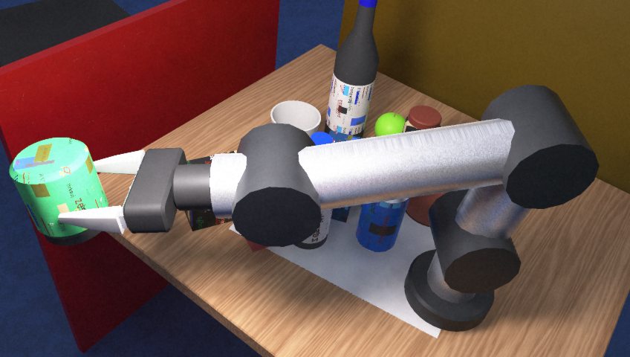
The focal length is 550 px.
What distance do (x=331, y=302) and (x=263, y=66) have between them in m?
0.816

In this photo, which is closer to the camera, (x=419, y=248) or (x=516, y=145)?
(x=516, y=145)

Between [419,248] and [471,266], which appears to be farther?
[419,248]

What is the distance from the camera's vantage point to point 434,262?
779 millimetres

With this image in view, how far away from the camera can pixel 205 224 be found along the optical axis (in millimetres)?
869

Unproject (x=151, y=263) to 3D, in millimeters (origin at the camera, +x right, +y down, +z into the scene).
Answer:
(-248, 130, 833)

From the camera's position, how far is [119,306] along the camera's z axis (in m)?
1.453

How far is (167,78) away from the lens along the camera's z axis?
1172 mm

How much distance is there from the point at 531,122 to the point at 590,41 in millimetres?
584

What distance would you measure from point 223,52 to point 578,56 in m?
0.764

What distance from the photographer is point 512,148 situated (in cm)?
58.9

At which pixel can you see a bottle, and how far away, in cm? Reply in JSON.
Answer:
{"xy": [354, 75], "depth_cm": 93.6}

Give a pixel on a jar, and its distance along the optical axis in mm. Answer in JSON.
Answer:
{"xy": [58, 187], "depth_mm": 591}

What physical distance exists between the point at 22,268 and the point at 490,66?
138.8 centimetres

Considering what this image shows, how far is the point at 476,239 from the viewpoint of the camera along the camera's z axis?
0.684 metres

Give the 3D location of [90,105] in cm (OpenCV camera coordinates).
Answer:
(-42.6, -13.7, 103.8)

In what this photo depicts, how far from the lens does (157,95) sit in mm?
1172

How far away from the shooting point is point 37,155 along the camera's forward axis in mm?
612

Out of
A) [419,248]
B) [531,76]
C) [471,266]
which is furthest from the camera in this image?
[531,76]
